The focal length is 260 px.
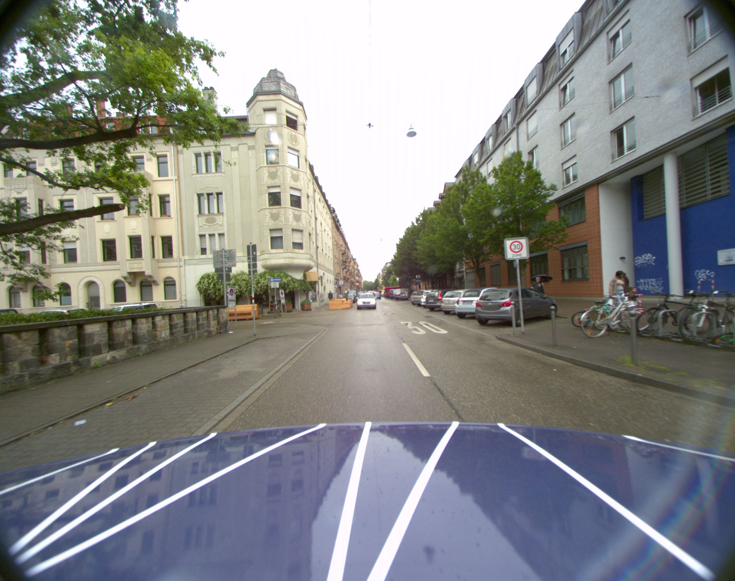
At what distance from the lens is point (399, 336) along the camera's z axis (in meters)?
9.01

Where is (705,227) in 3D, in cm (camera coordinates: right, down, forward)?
(1443, -281, 1104)

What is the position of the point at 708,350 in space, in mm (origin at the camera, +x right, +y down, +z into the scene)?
(6708, 1132, 5103)

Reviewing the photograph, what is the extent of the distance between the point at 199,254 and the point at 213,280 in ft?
10.7

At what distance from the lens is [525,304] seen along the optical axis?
9.59 m

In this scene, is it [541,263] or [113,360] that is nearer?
[113,360]

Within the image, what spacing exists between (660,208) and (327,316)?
1959 centimetres

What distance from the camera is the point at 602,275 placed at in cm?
1550

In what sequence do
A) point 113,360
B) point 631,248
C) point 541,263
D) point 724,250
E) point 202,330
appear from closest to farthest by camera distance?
point 113,360, point 202,330, point 724,250, point 631,248, point 541,263

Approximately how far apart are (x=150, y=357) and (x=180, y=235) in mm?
20032

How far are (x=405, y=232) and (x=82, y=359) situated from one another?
39.6 meters

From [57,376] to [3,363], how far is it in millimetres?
848

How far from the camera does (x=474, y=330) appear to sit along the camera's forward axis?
980 cm

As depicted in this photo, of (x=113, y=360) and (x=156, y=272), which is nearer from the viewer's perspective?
(x=113, y=360)

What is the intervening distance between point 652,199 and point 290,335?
1978cm

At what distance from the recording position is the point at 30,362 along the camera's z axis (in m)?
4.56

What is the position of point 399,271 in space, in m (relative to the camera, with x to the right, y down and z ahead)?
(5.40, -4.00, 46.41)

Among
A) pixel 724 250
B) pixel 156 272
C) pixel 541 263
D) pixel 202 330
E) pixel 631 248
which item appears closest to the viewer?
pixel 202 330

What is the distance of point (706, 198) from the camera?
11.2 metres

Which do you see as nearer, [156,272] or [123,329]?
[123,329]

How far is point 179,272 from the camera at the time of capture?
22617mm

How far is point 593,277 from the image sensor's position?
16.1 m

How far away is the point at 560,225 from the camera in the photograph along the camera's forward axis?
61.2 feet
